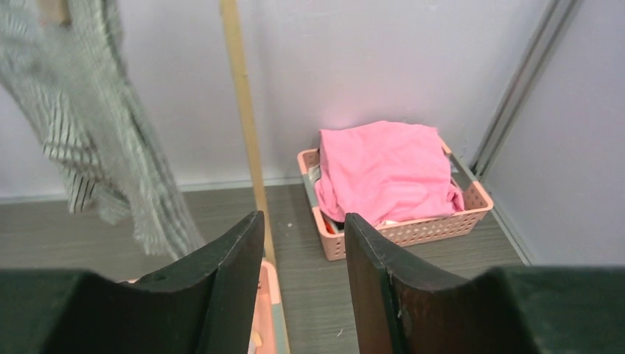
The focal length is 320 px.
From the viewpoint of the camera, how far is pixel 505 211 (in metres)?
0.65

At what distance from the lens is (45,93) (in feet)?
0.81

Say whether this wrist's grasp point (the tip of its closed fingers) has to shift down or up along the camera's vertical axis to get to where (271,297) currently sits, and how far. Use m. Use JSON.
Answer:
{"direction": "down", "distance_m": 0.134}

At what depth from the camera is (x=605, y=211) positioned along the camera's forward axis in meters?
0.45

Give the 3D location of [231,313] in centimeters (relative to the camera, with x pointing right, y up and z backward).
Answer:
(-2.1, -3.5, -8.4)

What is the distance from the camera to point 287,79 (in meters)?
0.55

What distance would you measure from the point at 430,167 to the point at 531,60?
25.4cm

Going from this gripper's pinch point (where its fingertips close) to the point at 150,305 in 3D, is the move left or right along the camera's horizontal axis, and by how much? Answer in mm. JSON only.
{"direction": "left", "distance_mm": 20}

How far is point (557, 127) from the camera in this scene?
0.52 meters

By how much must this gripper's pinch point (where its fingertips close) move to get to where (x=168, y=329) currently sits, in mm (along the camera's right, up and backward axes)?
(-21, -7, 96)

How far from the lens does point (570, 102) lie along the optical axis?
19.49 inches

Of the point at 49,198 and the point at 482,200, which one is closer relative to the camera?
the point at 482,200

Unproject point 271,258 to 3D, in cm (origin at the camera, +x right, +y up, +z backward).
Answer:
(-5.4, -11.3, -46.5)

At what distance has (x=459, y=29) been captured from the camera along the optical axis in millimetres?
513

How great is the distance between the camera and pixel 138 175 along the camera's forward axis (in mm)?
181

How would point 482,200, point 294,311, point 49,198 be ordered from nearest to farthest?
point 294,311
point 482,200
point 49,198

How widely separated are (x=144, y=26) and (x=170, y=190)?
39.2cm

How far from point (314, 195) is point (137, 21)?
0.38m

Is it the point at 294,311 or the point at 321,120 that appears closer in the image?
the point at 294,311

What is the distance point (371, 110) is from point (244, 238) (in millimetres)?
543

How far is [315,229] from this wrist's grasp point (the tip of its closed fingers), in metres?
0.45

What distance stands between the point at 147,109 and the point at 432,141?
0.51m

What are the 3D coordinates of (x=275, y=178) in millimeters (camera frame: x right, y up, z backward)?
(-72, 6, -691)

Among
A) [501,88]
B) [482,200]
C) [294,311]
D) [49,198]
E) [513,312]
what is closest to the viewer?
[513,312]

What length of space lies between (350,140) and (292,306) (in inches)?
12.07

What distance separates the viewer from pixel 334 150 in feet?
1.91

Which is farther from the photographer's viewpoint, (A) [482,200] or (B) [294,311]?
(A) [482,200]
